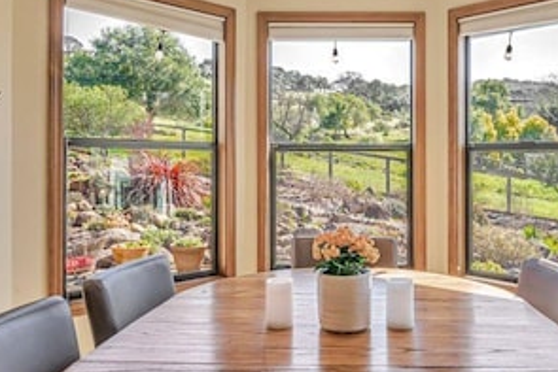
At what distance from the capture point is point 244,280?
2.38m

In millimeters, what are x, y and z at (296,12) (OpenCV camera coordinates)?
(113, -1062, 3477)

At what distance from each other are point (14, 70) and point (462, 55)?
2.39 meters

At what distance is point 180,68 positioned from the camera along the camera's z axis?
11.2ft

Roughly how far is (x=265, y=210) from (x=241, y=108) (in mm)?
636

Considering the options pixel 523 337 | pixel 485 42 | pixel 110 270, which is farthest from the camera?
pixel 485 42

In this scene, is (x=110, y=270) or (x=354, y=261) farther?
(x=110, y=270)

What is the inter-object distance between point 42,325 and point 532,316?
53.7 inches

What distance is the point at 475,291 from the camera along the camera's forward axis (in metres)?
2.08

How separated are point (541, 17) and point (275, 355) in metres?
2.46

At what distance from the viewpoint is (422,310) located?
1.83 m

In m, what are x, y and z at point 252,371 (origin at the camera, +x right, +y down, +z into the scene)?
(-0.05, 0.42, 1.33)

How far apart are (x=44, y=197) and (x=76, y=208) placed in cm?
23

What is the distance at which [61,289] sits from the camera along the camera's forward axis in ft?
9.60

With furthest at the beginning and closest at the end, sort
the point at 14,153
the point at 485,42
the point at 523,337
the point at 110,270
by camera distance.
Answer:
1. the point at 485,42
2. the point at 14,153
3. the point at 110,270
4. the point at 523,337

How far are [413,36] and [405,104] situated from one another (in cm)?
42

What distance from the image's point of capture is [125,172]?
324 centimetres

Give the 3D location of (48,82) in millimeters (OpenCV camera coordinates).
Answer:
(-1093, -505, 2877)

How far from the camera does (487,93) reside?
328cm

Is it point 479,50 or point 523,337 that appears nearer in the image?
point 523,337

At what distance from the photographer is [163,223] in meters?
3.39

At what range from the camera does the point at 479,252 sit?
3314 millimetres

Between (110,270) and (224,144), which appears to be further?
(224,144)
